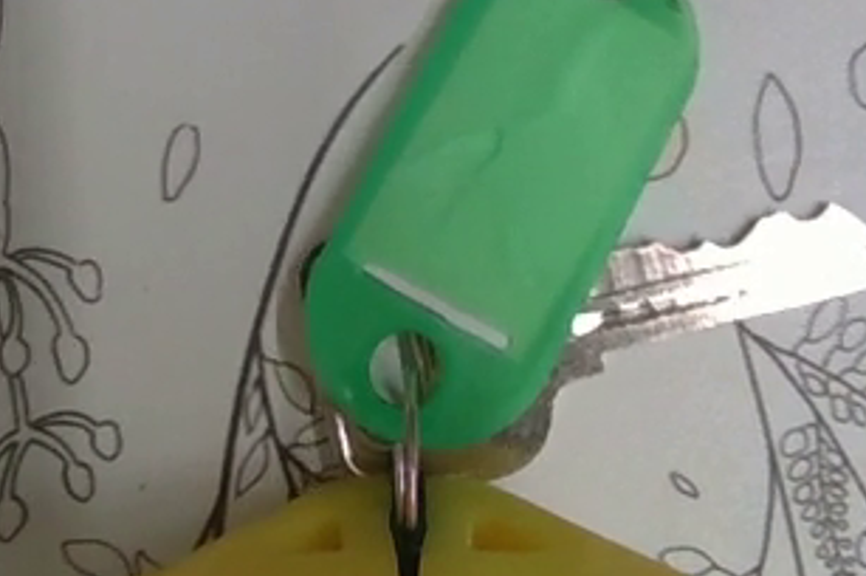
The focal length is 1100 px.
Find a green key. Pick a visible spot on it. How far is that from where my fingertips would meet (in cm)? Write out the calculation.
Where the fingertips would meet: at (408, 536), depth ≈ 9.4 cm
Green key: at (506, 204), depth ≈ 9.5 cm
Ahead = object depth − fingertip depth = 9.5 − 9.4 = 0.1 cm
Right of the fingertips ≈ 0.8 cm
Down from the fingertips ≈ -2.8 cm
Total distance = √(ahead² + right² + down²) = √(0.1² + 0.8² + (-2.8)²) = 2.9 cm
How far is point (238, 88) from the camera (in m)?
0.098
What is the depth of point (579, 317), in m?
0.099
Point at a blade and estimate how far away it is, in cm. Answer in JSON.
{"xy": [760, 266], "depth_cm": 10.0}
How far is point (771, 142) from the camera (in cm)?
10.0
